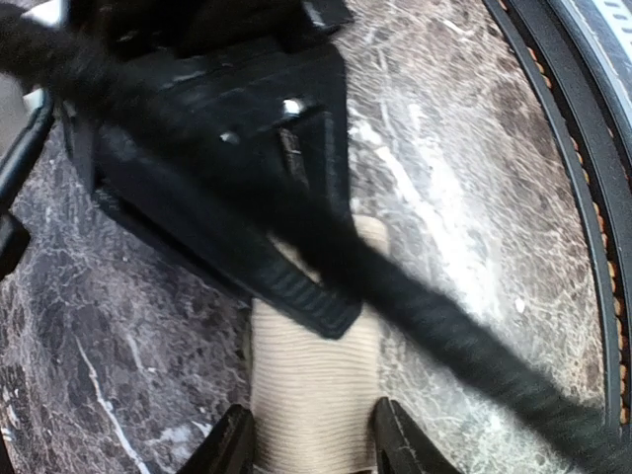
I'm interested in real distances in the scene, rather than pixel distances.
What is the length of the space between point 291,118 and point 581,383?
0.156m

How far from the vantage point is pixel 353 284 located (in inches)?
3.78

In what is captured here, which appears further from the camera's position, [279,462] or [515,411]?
[515,411]

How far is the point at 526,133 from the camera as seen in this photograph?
0.123 meters

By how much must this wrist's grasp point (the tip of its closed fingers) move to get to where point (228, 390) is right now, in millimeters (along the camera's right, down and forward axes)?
(-34, 7, 33)

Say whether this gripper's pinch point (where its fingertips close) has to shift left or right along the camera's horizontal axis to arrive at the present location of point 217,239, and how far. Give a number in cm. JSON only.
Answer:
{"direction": "left", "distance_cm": 2.1}

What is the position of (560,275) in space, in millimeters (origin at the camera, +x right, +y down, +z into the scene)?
(105, 15, 113)

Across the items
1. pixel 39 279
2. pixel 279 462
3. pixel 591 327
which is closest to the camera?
pixel 279 462

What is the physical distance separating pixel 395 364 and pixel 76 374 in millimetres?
153

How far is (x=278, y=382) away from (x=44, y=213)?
0.161m

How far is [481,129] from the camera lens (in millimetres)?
125

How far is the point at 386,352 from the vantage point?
0.393ft

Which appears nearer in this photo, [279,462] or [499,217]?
[279,462]

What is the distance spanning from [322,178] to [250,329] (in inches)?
2.74

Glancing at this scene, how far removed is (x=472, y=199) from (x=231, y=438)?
0.384 ft

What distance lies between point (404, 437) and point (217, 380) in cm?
8.4

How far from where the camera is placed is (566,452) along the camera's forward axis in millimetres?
101

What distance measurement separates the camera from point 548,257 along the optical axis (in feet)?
0.378

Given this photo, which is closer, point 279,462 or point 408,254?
point 279,462

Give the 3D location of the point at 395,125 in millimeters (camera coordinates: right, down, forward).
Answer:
(36, -46, 130)

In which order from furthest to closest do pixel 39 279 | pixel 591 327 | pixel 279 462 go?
1. pixel 39 279
2. pixel 591 327
3. pixel 279 462

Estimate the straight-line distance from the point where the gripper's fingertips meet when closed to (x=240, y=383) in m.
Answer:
0.044

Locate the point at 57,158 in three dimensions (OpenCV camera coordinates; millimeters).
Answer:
(-143, -46, 153)

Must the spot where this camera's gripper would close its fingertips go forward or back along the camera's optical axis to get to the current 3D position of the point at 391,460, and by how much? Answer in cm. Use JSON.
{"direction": "back", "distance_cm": 2.2}

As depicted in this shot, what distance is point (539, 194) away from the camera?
11.9cm

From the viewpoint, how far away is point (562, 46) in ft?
0.406

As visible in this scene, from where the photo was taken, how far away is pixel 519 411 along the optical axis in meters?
0.108
